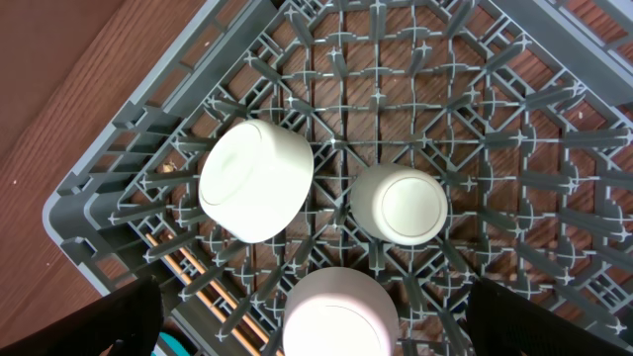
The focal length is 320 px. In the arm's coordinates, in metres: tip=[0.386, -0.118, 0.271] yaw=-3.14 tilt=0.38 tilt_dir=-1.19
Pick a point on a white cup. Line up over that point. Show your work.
White cup: pixel (255, 178)
Going straight down, the gripper lands at: (349, 195)
Gap right in the image ≈ -0.073 m
Gap up in the image ≈ 0.021 m
Image right, in the arm's axes = (cos(yaw), sin(yaw)) = (cos(-3.14), sin(-3.14)) = (-1.000, -0.002)
Image up, in the arm's axes = (-sin(yaw), cos(yaw)) = (0.002, -1.000)
Move = gap right × image right + gap up × image up = -0.073 × (-1.000, -0.002) + 0.021 × (0.002, -1.000) = (0.073, -0.021) m
New position = tip + move = (0.386, -0.118) + (0.073, -0.021) = (0.459, -0.139) m
Distance to move = √(0.073² + (-0.021)²) = 0.076 m
Lined up to begin with (within 0.02 m)? 0.076 ≥ 0.02, so no
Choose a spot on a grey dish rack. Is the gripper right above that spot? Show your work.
Grey dish rack: pixel (122, 203)
Going straight down, the gripper lands at: (349, 195)
Gap right in the image ≈ -0.287 m
Gap up in the image ≈ -0.024 m
Image right, in the arm's axes = (cos(yaw), sin(yaw)) = (cos(-3.14), sin(-3.14)) = (-1.000, -0.002)
Image up, in the arm's axes = (-sin(yaw), cos(yaw)) = (0.002, -1.000)
Move = gap right × image right + gap up × image up = -0.287 × (-1.000, -0.002) + (-0.024) × (0.002, -1.000) = (0.287, 0.025) m
New position = tip + move = (0.386, -0.118) + (0.287, 0.025) = (0.673, -0.093) m
Distance to move = √(0.287² + 0.025²) = 0.288 m
Lined up (within 0.02 m)? 0.288 ≥ 0.02, so no
